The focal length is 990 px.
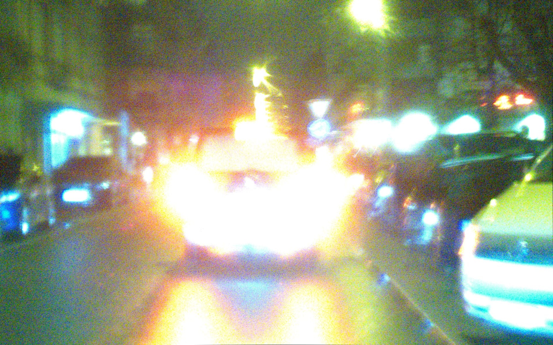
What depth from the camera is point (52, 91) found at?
36.8 metres

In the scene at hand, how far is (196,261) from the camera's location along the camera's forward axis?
12.9 m

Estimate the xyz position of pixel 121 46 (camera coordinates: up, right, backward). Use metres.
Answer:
(8.81, -11.05, -71.06)

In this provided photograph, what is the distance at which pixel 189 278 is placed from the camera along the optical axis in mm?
12483

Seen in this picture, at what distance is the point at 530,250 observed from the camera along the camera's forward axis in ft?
23.3

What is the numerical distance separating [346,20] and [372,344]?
30.0m

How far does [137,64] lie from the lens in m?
71.1

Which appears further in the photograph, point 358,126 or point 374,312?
point 358,126

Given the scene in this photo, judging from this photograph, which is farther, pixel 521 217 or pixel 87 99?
pixel 87 99

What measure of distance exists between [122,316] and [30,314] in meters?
0.88

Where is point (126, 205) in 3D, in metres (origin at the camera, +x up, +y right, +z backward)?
(-1.00, -4.05, -27.00)

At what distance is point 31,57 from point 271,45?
29.6 ft

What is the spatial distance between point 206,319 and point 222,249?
3.79m

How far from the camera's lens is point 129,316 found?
9402mm

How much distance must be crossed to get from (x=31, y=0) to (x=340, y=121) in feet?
39.8

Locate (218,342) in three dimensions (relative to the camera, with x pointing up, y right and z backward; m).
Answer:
(-1.43, -0.47, -8.19)

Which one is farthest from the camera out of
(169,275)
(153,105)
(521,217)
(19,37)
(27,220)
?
(153,105)

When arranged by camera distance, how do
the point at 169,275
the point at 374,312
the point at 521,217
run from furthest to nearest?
the point at 169,275, the point at 374,312, the point at 521,217

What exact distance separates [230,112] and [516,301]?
6.66 m

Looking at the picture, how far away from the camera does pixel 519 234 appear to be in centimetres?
727

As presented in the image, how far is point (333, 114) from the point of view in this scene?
3757 centimetres

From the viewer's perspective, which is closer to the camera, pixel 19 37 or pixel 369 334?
pixel 369 334

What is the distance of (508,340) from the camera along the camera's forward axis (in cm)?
710
